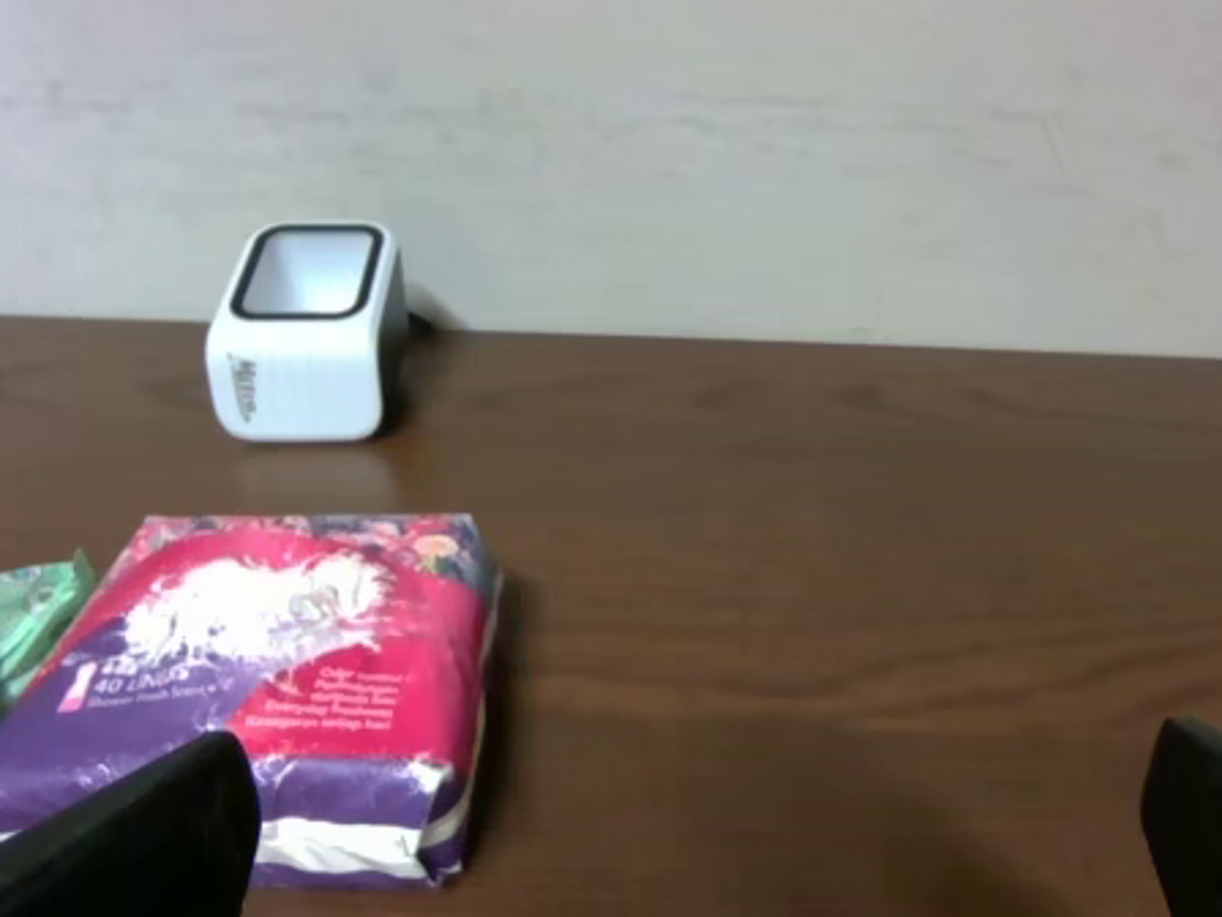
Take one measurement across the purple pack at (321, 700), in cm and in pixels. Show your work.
Actual size: about 12.8 cm
Opposite edges: (20, 700), (486, 700)
Size in the image = 486 - 20 = 466 px
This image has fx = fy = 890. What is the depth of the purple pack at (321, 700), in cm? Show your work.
Depth = focal length * actual size / size in the image = 890 * 12.8 / 466 = 24.4 cm
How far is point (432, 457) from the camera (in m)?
0.470
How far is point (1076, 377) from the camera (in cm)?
57.4
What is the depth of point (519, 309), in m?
0.602
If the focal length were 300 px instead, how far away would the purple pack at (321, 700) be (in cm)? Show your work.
Depth = focal length * actual size / size in the image = 300 * 12.8 / 466 = 8.2 cm
